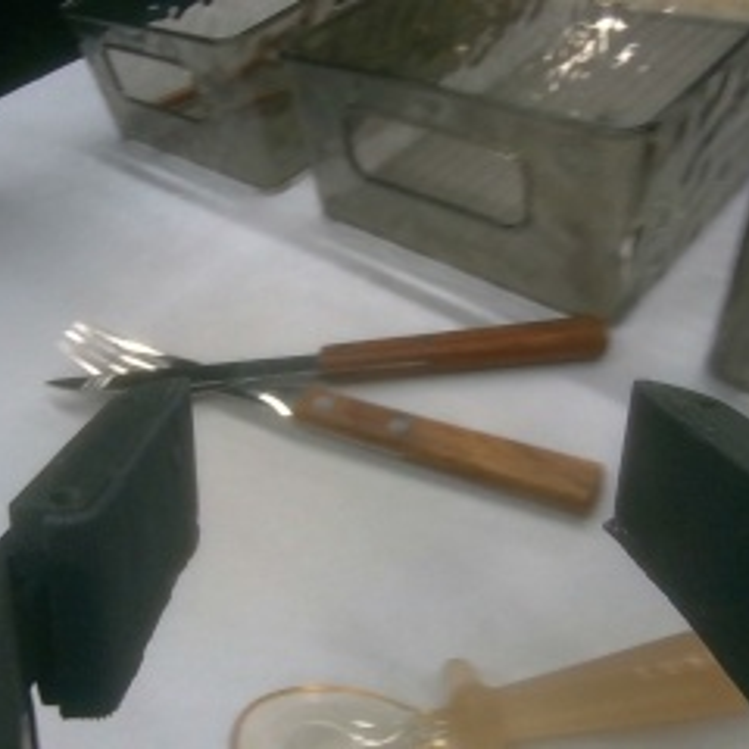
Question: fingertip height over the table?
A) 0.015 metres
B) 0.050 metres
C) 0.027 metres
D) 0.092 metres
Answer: D

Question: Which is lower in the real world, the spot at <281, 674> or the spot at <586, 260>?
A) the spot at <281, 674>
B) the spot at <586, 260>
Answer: A

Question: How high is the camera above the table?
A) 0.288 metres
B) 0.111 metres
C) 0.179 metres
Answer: C

